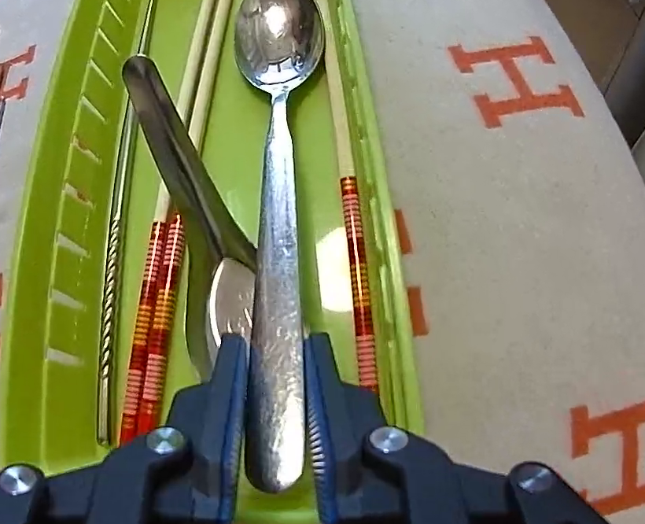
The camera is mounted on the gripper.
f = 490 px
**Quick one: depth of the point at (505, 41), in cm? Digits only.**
18.5

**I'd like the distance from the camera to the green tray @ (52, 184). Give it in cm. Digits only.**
14.8

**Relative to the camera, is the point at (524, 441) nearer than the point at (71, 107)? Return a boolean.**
True

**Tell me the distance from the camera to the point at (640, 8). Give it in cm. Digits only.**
45.1

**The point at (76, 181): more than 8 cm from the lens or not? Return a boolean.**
True

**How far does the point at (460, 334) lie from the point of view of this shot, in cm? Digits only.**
15.2

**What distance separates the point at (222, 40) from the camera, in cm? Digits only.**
20.3

